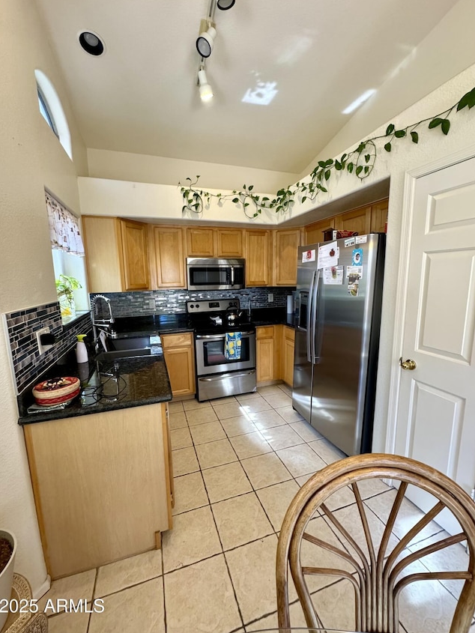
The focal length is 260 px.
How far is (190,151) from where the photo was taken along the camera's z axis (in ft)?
9.61

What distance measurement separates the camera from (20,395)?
1.13 meters

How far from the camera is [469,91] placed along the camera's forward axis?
1193mm

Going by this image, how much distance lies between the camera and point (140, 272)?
2868 mm

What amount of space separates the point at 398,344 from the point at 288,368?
5.61ft

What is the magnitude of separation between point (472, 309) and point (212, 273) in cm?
242

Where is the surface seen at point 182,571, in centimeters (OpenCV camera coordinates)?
(-28, 130, 131)

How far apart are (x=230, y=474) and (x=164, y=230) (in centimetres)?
255

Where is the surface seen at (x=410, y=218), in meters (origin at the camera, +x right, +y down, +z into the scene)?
(1.03, -0.58, 1.52)

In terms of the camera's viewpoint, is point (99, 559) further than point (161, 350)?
No

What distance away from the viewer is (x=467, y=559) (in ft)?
4.70

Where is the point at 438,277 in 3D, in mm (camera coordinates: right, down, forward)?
(1107, -215, 1415)

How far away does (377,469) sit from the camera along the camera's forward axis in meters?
0.63

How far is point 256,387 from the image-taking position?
3.34m

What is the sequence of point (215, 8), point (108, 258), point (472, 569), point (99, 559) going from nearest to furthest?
point (472, 569), point (99, 559), point (215, 8), point (108, 258)

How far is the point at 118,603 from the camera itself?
119 cm

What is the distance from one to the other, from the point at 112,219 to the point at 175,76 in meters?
1.32

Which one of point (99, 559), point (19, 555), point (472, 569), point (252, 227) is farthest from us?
point (252, 227)

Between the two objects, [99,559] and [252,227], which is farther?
[252,227]

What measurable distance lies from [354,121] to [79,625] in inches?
160

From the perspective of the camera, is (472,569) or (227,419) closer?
(472,569)

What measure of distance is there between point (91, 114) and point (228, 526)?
3434 millimetres

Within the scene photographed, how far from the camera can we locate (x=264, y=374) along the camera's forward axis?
133 inches
